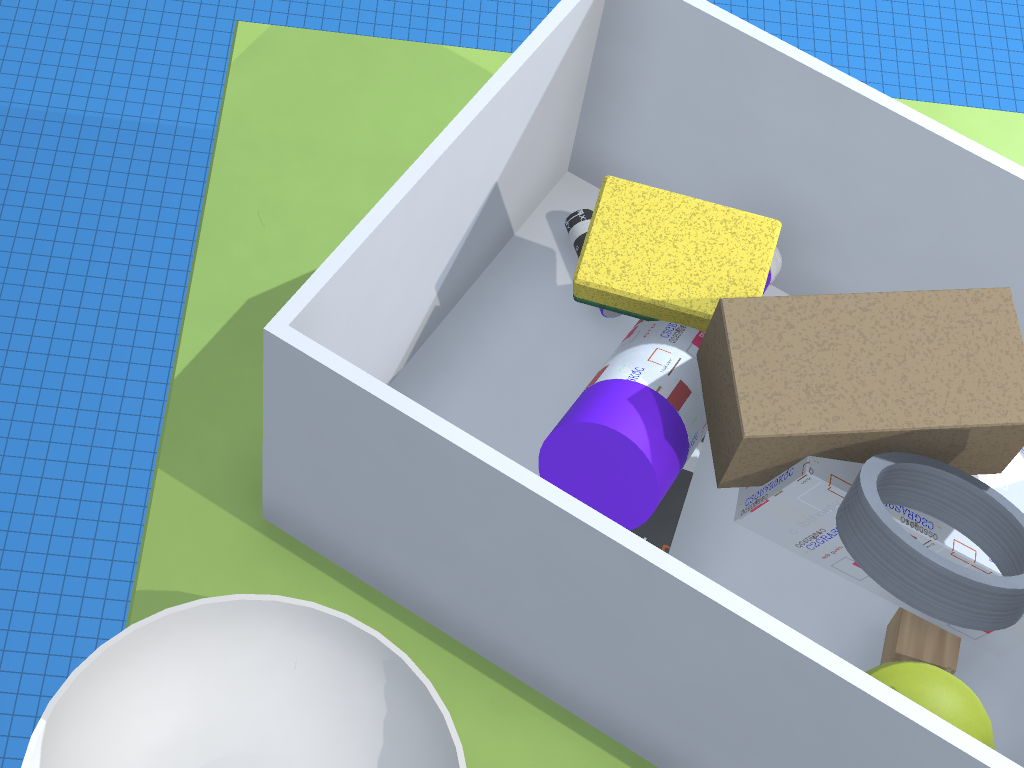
<question>Measure the straight-line distance from the box @ 862,380 to the bottle @ 633,423. Answer in centimetres.</question>
<answer>10.4</answer>
<question>what is distance of the bottle @ 633,423 to the camera
Answer in centimetres.</question>
<answer>83.1</answer>
<question>Which one is deeper in the image, the box @ 862,380 or the surface at 821,244?</question>
<answer>surface at 821,244</answer>
<question>Tell me how far into the scene the sponge @ 670,254 sits, measured from the camera. Answer in centimetres.</question>
<answer>88.8</answer>
